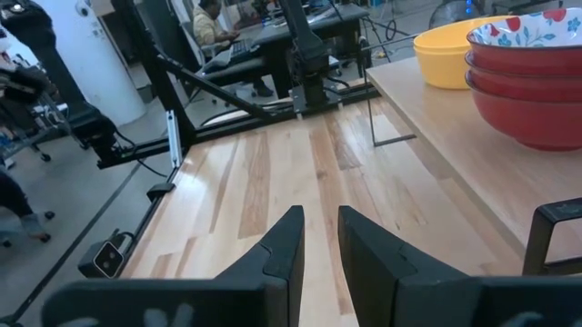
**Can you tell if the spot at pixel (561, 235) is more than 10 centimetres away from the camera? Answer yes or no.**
Yes

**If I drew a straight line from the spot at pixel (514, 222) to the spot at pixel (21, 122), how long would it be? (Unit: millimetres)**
4435 millimetres

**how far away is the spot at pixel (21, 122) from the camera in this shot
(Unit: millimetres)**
3253 millimetres

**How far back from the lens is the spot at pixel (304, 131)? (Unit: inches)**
27.4 inches

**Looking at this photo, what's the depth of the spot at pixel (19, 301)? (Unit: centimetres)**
171.7 centimetres

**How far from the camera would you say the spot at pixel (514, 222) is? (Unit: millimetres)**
178 millimetres

